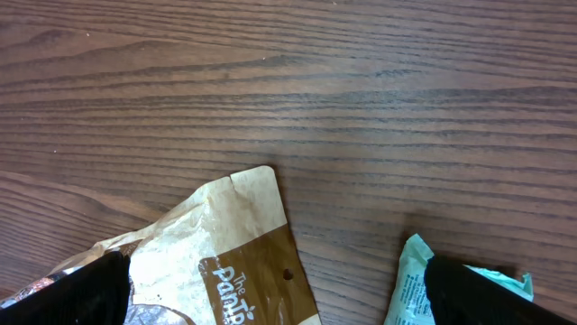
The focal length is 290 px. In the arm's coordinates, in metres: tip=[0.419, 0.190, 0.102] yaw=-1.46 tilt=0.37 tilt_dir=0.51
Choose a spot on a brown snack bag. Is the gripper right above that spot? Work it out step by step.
Brown snack bag: at (217, 274)
Spot straight below the gripper: (309, 198)
Error right in the image: about -0.053 m
Error up in the image: about -0.043 m
Image right, in the arm's axes = (cos(yaw), sin(yaw)) = (cos(-1.46), sin(-1.46)) = (0.111, -0.994)
Image up, in the arm's axes = (-sin(yaw), cos(yaw)) = (0.994, 0.111)
Move = error right * image right + error up * image up = -0.053 * (0.111, -0.994) + (-0.043) * (0.994, 0.111) = (-0.049, 0.048) m
Target = tip + move = (0.419, 0.190) + (-0.049, 0.048) = (0.370, 0.238) m
Length of the move = sqrt((-0.049)^2 + 0.048^2) = 0.069 m
Lined up (within 0.02 m)? 0.069 >= 0.02, so no
